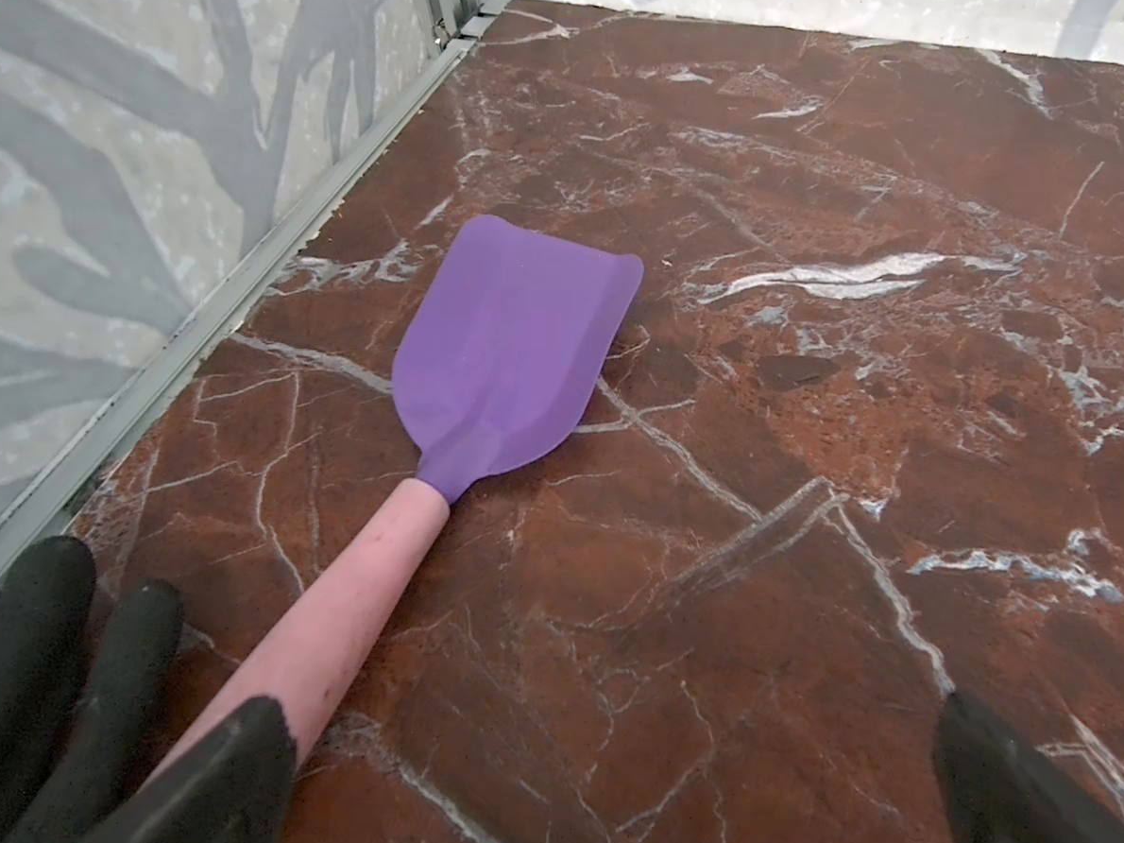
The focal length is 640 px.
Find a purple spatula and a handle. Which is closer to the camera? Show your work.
Purple spatula: pixel (511, 332), depth ≈ 21.3 cm
Handle: pixel (303, 666), depth ≈ 14.8 cm
Depths: 14.8 < 21.3
Closer to the camera: handle
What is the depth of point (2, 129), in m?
0.228
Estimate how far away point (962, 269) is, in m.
0.247
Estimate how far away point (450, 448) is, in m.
0.194
